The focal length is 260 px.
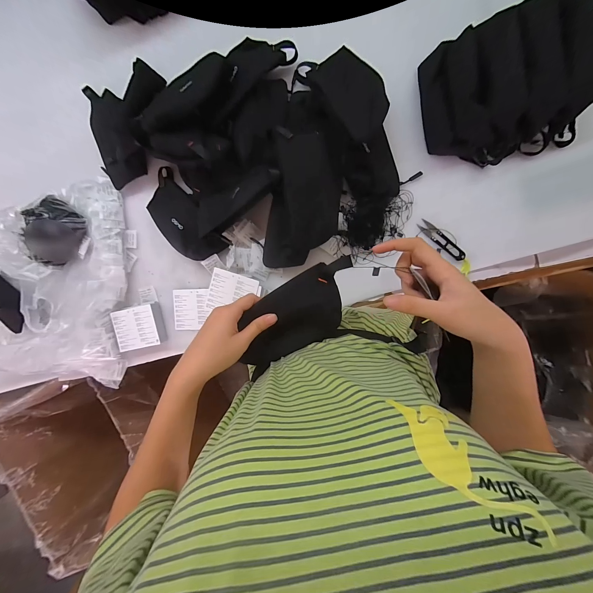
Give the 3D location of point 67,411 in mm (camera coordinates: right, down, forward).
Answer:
(-939, 471, 1067)

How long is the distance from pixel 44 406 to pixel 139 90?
119.1cm

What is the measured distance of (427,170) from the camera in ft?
1.586

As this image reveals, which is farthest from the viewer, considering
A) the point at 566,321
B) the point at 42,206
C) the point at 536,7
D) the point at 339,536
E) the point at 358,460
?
the point at 566,321

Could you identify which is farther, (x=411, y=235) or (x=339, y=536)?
(x=411, y=235)

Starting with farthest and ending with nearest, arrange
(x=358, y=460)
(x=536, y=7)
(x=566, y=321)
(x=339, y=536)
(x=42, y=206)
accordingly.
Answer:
(x=566, y=321), (x=42, y=206), (x=536, y=7), (x=358, y=460), (x=339, y=536)

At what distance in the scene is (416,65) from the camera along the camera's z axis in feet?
1.579

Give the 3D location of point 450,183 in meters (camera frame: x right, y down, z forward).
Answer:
(0.287, -0.211, 0.484)

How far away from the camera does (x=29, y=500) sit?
921 mm

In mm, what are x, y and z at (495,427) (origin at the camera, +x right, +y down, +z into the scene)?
(230, 151, 300)

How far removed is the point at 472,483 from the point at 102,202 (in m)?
0.732

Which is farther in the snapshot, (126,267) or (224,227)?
(126,267)

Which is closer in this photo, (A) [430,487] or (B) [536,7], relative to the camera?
(A) [430,487]

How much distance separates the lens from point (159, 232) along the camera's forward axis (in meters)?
0.544

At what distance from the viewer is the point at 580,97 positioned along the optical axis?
382 mm

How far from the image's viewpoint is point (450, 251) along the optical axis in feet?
1.594

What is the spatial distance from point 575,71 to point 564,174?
0.491 ft

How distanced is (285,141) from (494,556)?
19.70 inches

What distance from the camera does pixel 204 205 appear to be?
0.518 metres

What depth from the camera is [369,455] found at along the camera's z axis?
7.26 inches

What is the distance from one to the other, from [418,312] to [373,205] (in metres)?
0.304

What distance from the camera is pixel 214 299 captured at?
0.537 metres

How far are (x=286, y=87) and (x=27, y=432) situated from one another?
141.4 cm
